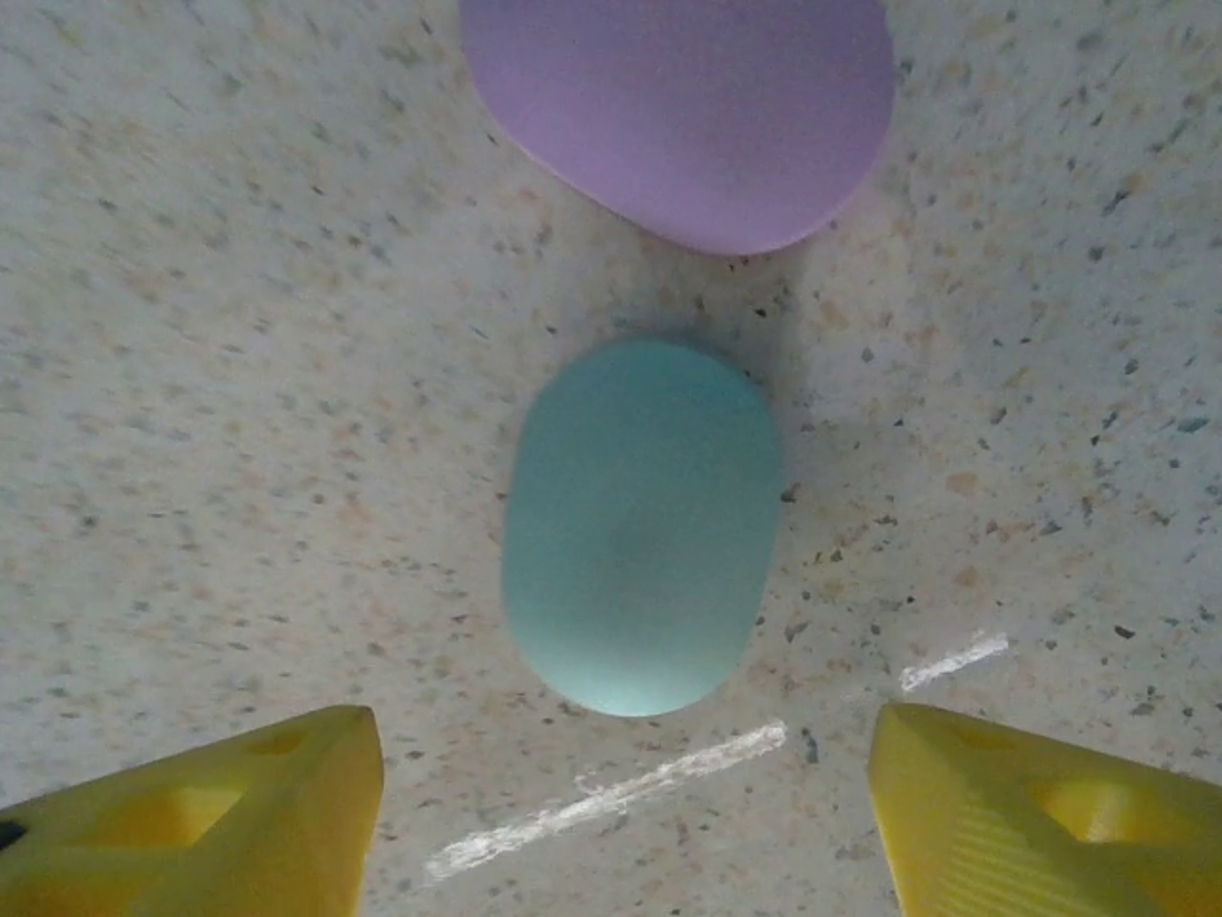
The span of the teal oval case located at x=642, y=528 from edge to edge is 4.0 cm.
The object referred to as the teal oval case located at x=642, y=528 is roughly 5.9 cm long.
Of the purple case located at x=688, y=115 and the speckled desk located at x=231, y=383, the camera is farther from the speckled desk.
